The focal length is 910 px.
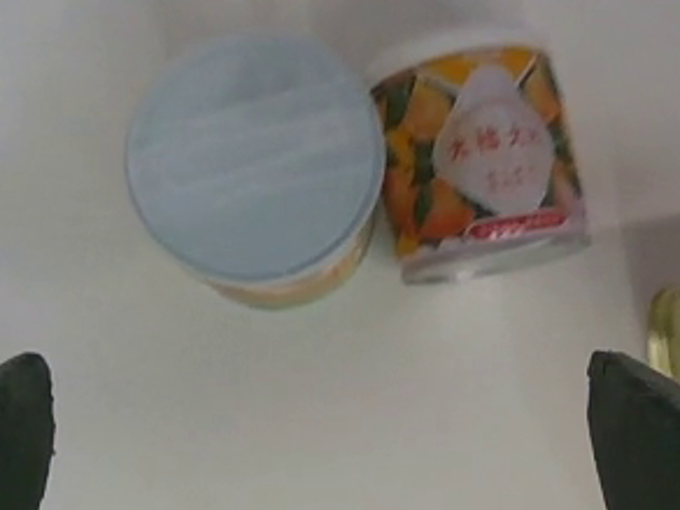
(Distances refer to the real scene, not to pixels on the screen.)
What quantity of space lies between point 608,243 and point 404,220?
0.305 ft

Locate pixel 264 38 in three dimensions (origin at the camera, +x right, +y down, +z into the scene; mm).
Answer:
(-22, -64, 269)

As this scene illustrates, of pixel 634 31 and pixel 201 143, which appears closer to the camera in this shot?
pixel 201 143

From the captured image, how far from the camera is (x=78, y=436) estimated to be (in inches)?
13.02

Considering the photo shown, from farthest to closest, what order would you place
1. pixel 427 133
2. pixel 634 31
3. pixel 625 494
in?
1. pixel 634 31
2. pixel 427 133
3. pixel 625 494

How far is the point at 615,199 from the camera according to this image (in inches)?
13.50

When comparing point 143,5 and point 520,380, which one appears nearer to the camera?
point 520,380

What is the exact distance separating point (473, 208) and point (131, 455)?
155 millimetres

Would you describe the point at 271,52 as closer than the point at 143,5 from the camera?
Yes

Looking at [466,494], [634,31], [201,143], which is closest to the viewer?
[201,143]

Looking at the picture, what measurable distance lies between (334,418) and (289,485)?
1.14 inches

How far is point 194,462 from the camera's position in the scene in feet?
1.079

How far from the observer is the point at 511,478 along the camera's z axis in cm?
32.7

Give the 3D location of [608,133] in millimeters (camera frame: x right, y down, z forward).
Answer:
(102, -46, 347)

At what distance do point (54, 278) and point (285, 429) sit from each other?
0.104 metres

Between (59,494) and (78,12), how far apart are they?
0.609 ft

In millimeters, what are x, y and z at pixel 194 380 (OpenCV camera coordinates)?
(-54, 46, 334)

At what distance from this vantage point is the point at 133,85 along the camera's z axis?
1.156 feet

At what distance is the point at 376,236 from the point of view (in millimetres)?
340

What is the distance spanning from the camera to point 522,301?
0.337 meters

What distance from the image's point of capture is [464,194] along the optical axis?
280mm

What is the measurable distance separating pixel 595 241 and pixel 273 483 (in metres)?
0.149

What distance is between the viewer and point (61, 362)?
0.335 metres
